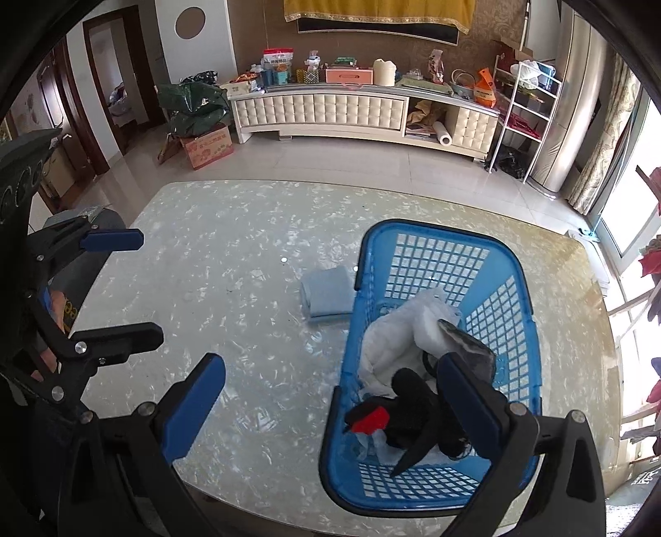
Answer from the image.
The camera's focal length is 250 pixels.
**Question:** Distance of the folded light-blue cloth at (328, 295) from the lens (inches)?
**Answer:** 13.4 in.

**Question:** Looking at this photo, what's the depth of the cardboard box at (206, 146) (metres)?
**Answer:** 1.318 m.

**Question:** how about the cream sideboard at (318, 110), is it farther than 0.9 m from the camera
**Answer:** Yes.

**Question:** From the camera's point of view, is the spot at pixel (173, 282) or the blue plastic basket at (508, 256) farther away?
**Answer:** The spot at pixel (173, 282).

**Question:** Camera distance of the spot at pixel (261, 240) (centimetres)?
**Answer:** 42.0 cm.

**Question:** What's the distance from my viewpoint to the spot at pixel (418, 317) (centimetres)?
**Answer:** 26.0 cm.

